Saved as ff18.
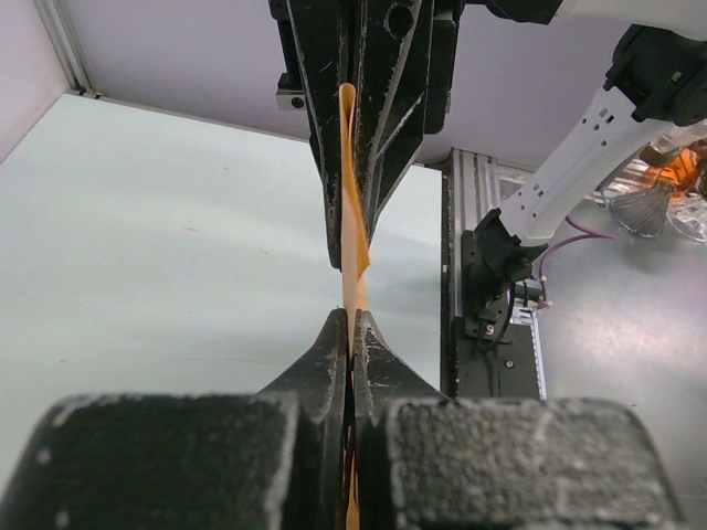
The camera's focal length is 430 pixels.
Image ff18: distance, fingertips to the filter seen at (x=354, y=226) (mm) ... 35
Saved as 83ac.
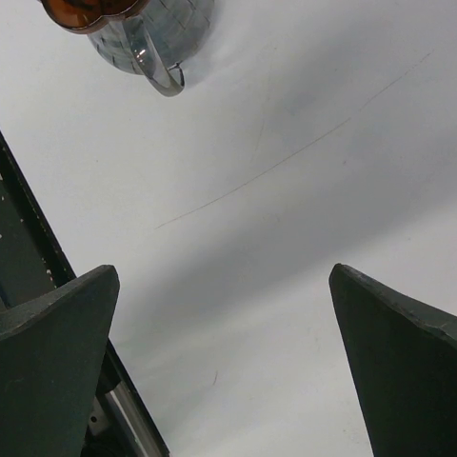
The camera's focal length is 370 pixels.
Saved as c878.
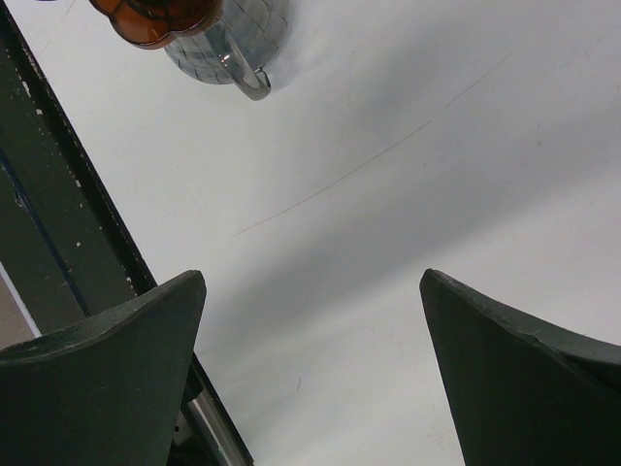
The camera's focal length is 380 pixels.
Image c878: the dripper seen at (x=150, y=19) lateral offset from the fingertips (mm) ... left by 87
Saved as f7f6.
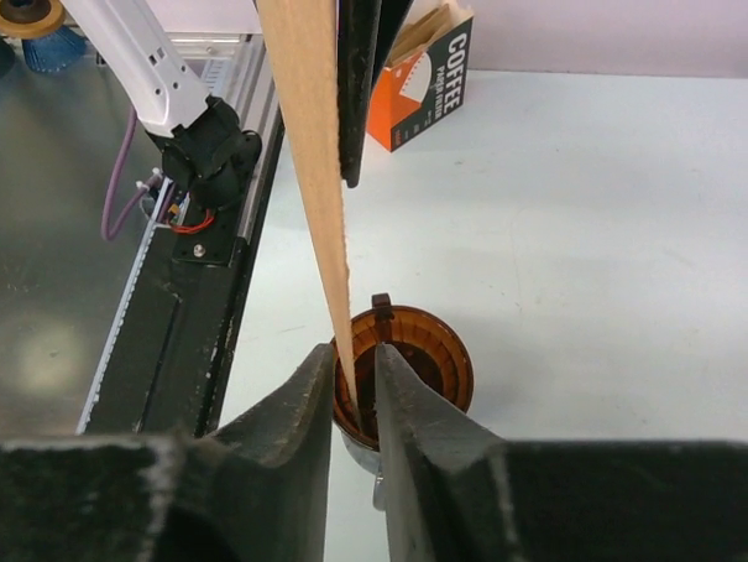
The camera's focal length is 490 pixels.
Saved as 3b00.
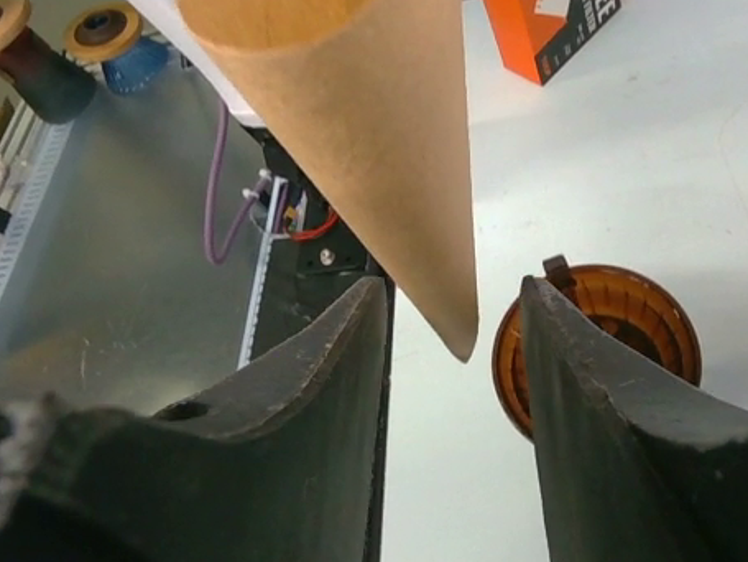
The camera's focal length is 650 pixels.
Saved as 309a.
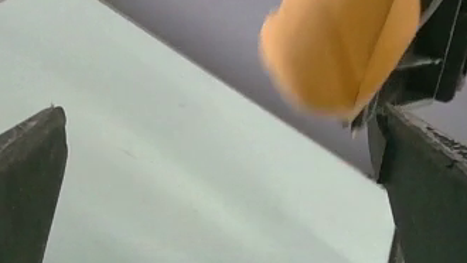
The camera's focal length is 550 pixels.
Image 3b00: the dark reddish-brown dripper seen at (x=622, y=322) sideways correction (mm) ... right by 95
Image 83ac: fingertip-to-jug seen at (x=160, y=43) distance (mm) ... 194
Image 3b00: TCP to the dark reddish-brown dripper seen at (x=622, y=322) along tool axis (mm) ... 104
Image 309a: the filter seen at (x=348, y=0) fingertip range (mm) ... 70
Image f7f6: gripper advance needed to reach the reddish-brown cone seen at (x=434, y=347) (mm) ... 117
